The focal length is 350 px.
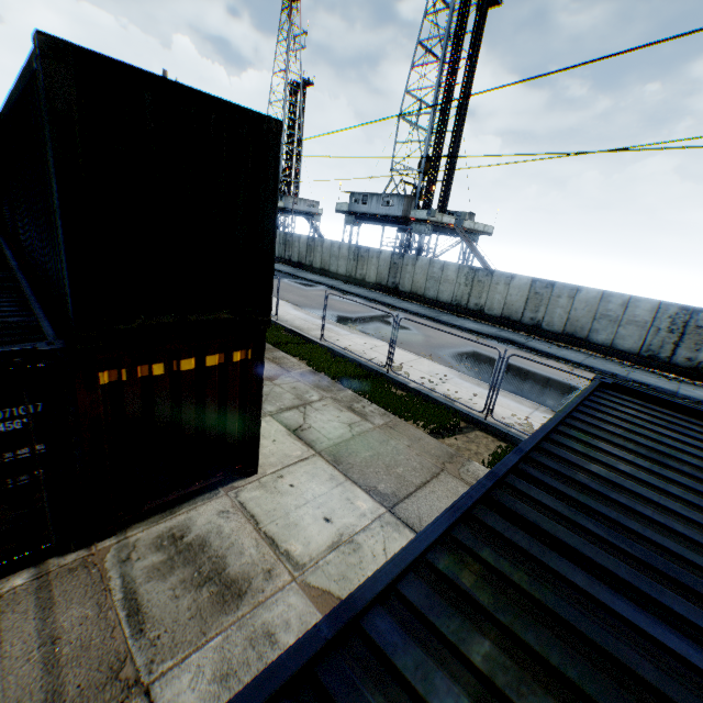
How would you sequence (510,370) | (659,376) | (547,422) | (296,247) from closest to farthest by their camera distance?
(547,422), (510,370), (659,376), (296,247)

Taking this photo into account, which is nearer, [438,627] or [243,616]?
[438,627]

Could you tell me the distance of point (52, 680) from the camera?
360cm

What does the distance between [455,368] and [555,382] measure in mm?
4244

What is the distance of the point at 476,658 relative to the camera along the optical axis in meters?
1.67

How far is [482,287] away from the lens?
23.4m

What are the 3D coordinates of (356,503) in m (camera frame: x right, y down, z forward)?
(0.09, 2.80, 6.48)

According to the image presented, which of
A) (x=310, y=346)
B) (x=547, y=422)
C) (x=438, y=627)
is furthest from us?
(x=310, y=346)

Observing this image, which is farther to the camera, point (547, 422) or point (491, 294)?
point (491, 294)

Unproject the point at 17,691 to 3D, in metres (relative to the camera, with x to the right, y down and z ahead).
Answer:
(-3.32, 3.37, 3.49)

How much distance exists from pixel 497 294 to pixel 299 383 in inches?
667

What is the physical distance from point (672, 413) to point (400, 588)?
17.1ft

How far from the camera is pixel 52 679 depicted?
3607 mm

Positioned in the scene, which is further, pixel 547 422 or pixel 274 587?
pixel 274 587

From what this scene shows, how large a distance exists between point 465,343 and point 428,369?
6.06 meters

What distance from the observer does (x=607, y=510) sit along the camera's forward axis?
2.81m

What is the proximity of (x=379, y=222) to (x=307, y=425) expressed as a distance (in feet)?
103

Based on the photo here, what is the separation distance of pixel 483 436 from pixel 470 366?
601 centimetres

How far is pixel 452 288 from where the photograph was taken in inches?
984

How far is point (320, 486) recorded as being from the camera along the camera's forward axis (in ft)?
22.3

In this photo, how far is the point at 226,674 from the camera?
383cm

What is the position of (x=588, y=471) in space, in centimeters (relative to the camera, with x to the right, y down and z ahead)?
(223, 113, 332)

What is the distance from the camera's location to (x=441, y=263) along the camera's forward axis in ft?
83.1
